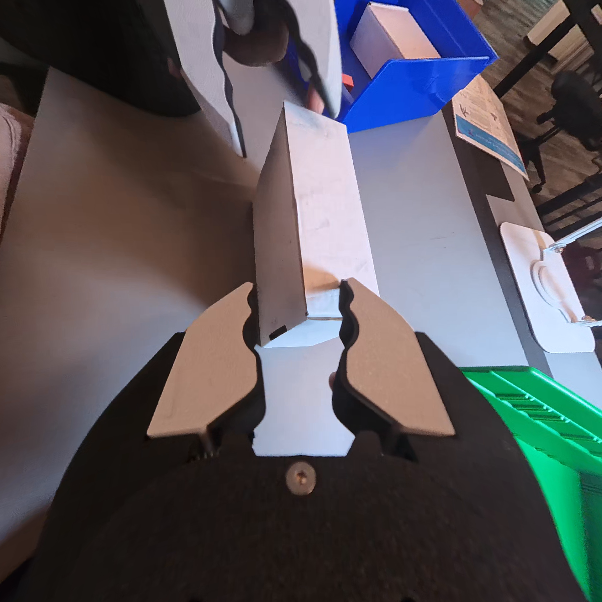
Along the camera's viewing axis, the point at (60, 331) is 7.0 inches out.
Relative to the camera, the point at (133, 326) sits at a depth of 7.7 inches.
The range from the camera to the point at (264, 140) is 11.8 inches.
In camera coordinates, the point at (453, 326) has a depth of 12.7 inches.
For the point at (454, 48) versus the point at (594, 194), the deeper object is the point at (594, 194).
